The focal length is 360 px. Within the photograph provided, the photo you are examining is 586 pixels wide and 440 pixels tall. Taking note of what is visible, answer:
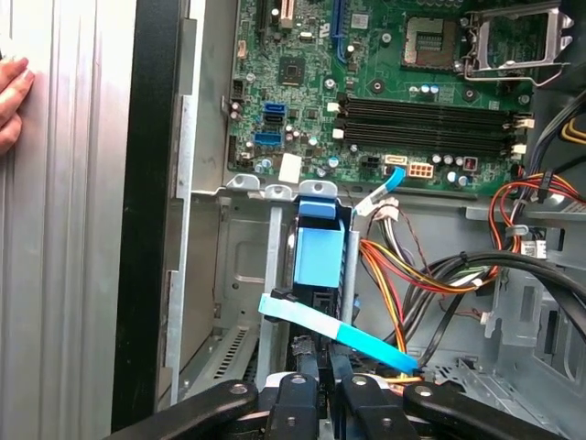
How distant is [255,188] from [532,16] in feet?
0.94

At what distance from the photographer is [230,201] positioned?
0.33 metres

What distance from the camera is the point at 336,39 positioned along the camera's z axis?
0.30m

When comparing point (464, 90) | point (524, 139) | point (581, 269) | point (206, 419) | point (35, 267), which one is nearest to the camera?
point (206, 419)

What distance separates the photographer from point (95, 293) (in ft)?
1.12

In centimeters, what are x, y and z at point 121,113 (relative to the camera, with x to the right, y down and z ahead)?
(-15.8, -10.2, 33.0)

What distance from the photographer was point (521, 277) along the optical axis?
263 mm

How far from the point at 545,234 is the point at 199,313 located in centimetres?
26.4

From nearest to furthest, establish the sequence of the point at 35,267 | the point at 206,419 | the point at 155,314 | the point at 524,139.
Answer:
the point at 206,419, the point at 155,314, the point at 524,139, the point at 35,267

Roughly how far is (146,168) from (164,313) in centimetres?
6.4

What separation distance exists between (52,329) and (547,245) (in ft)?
1.43

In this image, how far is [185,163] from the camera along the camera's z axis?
0.523ft

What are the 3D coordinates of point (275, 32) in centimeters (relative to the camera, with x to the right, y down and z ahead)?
(-1.5, -16.2, 30.4)

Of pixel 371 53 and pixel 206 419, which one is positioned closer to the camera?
pixel 206 419

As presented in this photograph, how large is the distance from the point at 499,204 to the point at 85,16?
40.5cm

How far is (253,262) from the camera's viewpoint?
1.086ft

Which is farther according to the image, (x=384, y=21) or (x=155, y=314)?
(x=384, y=21)

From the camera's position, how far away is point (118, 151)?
333 mm

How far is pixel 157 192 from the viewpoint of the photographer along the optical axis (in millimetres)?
154

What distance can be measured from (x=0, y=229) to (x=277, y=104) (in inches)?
11.34

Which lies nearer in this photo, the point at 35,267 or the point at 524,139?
the point at 524,139

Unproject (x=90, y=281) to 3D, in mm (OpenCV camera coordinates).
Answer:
(-193, 54, 341)

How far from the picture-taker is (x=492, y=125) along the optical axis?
293 millimetres
